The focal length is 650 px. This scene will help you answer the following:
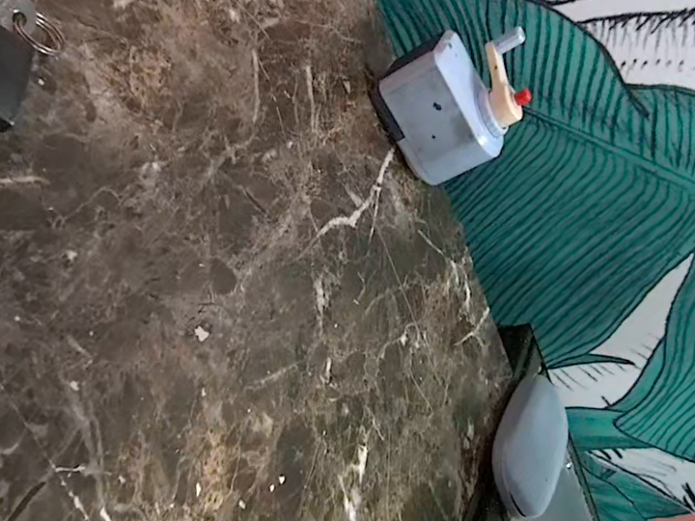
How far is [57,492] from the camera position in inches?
8.40

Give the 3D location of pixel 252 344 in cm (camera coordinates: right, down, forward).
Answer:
(-4.6, 3.8, 31.0)

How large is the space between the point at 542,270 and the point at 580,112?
0.480ft

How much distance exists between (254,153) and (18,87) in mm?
138

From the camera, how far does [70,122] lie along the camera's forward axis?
0.251 metres

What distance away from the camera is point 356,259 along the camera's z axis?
1.345ft

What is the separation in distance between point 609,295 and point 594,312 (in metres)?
0.023

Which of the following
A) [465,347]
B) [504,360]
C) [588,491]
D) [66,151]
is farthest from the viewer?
[588,491]

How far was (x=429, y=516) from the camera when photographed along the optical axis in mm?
419

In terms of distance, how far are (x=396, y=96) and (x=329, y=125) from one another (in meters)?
0.072

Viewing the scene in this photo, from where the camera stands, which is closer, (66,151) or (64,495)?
(64,495)

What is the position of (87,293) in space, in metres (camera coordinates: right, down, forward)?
(-0.098, 0.012, 0.240)

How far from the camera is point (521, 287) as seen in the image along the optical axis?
2.134 ft

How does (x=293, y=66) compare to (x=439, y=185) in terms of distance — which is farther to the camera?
(x=439, y=185)

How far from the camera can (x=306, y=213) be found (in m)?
0.374

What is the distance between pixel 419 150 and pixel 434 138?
0.015 meters

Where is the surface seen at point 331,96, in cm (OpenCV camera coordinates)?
(-1.1, -9.9, 42.6)

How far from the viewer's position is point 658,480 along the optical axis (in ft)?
2.247

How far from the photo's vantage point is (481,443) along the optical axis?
51.2cm

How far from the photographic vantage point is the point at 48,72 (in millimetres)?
247

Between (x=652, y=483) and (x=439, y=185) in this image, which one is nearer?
(x=439, y=185)

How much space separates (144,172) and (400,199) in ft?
0.790

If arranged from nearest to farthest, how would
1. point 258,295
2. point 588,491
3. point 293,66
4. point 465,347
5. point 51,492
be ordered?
point 51,492, point 258,295, point 293,66, point 465,347, point 588,491
